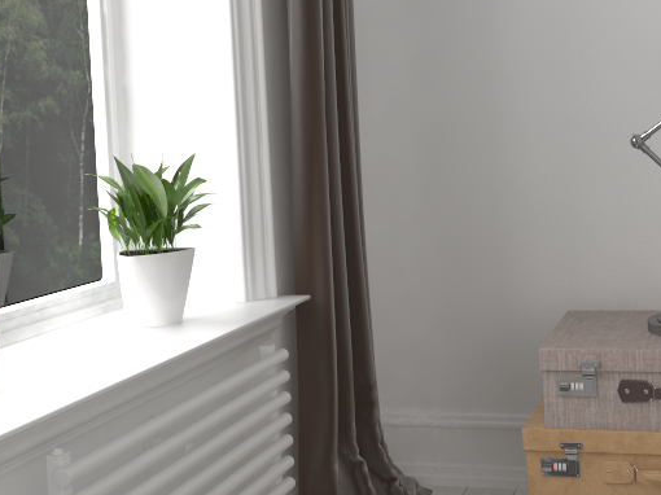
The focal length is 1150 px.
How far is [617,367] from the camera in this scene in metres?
2.56

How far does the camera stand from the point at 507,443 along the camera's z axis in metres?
3.39

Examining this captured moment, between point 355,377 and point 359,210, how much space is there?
445mm

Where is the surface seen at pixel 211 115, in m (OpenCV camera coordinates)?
(-0.28, -0.31, 2.69)

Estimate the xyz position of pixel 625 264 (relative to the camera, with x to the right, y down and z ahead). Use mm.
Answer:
(833, 49, 3228)

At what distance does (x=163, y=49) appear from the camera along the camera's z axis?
271 cm

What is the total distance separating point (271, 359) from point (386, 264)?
1.04 meters

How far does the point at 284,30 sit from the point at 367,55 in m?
0.58

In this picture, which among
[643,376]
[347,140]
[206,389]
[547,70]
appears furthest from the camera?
[547,70]

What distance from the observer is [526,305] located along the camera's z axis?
3.33m

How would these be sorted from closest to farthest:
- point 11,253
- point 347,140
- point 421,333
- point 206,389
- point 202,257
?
point 206,389
point 11,253
point 202,257
point 347,140
point 421,333

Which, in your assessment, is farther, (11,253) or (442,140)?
(442,140)

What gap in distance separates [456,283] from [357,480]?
749mm

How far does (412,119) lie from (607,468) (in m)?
1.23

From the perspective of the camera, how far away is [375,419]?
298 centimetres

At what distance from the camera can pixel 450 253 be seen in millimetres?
3392

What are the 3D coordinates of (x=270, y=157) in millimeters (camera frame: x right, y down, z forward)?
(-145, -218, 2773)

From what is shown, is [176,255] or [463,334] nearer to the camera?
[176,255]

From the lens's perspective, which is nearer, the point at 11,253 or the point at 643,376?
the point at 11,253

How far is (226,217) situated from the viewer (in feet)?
8.87

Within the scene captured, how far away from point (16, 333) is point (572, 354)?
1196mm

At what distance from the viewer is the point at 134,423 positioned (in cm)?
215

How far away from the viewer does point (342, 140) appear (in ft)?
9.58
